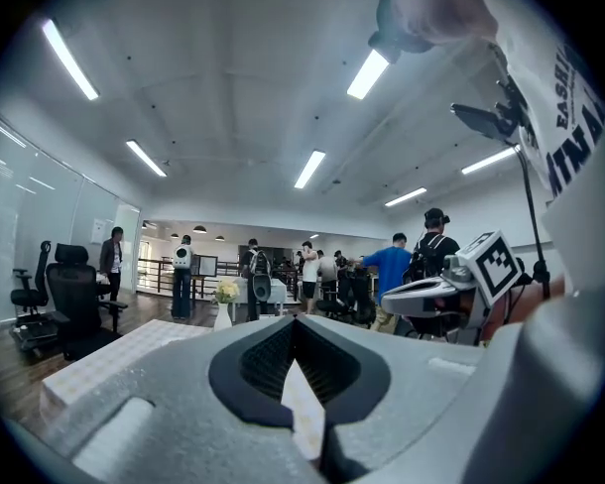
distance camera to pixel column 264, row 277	8ft
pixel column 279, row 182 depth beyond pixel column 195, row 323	7ft
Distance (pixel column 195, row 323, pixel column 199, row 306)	3ft
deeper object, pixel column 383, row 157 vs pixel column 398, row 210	Pixel column 398, row 210
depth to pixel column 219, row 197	12ft
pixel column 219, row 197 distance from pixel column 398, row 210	19ft
